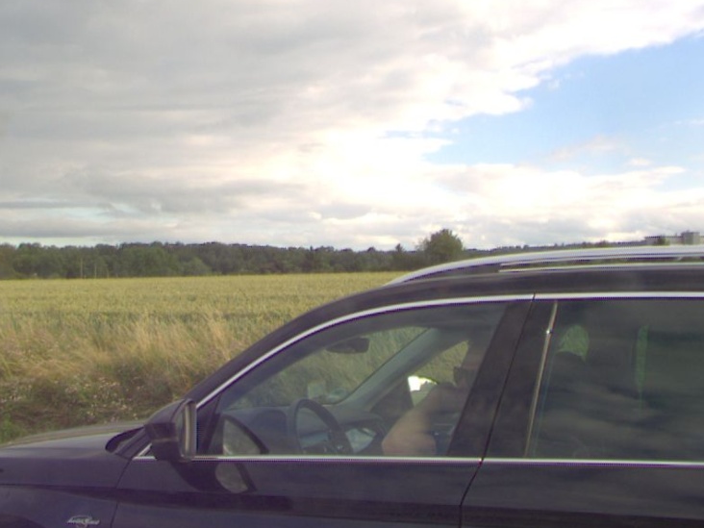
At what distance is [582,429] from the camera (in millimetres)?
2286

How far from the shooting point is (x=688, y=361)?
229 centimetres

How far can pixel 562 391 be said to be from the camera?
8.08 feet

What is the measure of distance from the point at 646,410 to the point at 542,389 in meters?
0.24

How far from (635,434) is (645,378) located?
139mm

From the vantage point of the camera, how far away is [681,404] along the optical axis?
229 centimetres

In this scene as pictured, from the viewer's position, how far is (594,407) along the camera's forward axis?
2374 millimetres

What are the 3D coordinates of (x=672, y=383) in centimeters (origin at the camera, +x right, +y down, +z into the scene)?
(76, 28, 241)

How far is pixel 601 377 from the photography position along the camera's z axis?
7.80 ft

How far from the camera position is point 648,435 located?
226cm

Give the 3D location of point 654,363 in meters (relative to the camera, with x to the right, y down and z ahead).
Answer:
(0.71, 0.23, 2.38)

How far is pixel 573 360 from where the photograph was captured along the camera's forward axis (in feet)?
7.94

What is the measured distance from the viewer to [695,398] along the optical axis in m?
2.39

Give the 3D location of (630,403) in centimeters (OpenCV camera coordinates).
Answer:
(65, 32, 236)
